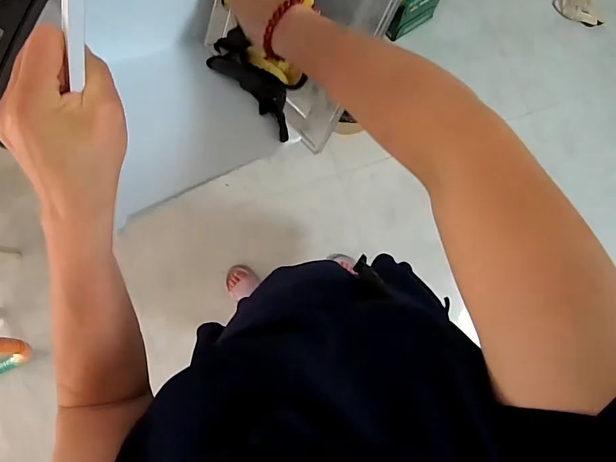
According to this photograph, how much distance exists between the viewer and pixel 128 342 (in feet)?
0.995

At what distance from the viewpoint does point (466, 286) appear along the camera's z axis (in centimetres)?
22.1

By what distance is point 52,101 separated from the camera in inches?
6.89

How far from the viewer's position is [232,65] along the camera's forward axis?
18.37 inches

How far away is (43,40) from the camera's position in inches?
6.38

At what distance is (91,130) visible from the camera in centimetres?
19.6

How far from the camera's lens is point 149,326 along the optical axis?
4.785 feet
